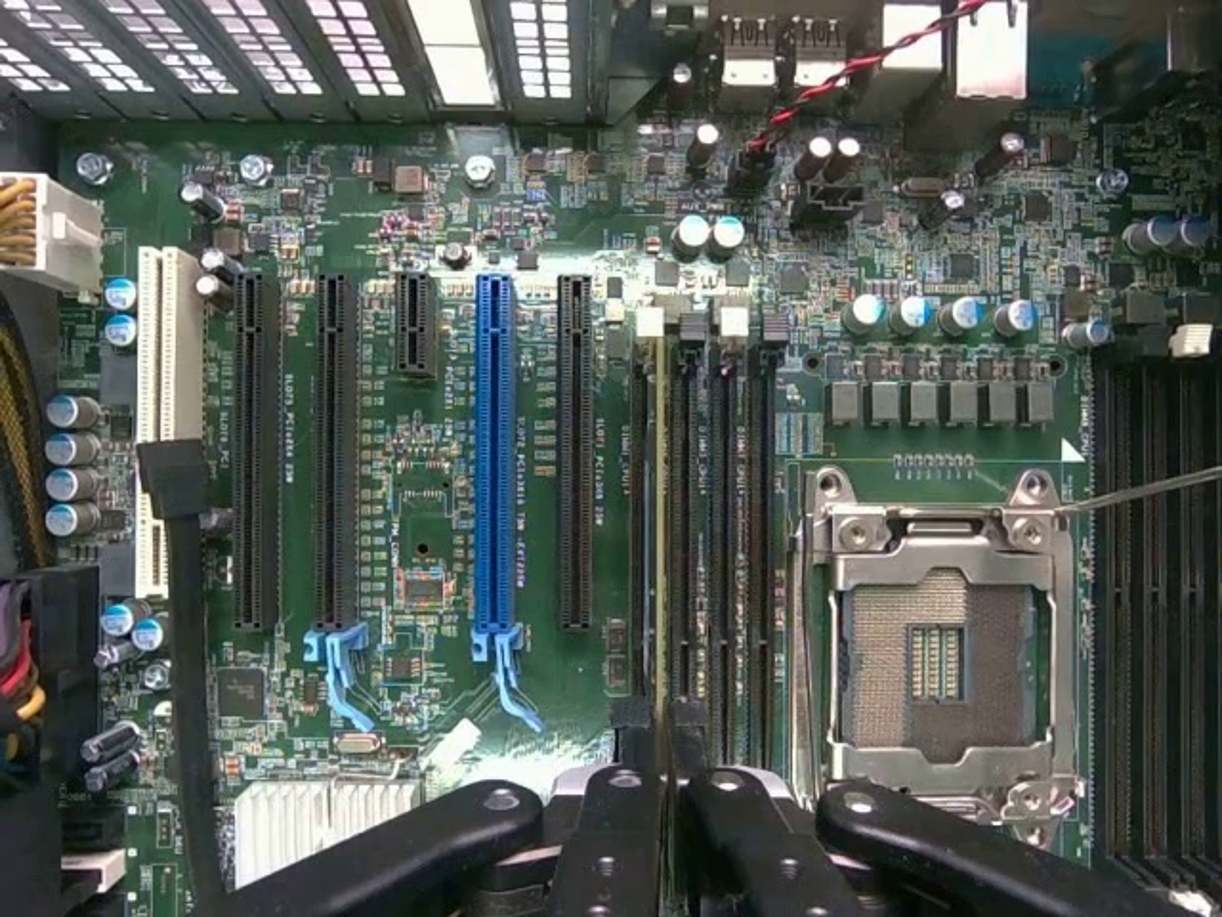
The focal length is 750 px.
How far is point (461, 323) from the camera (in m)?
0.198
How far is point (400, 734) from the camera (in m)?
0.196
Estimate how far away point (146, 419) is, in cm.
18.1
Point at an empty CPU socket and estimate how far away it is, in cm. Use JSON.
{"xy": [934, 648], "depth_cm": 19.8}
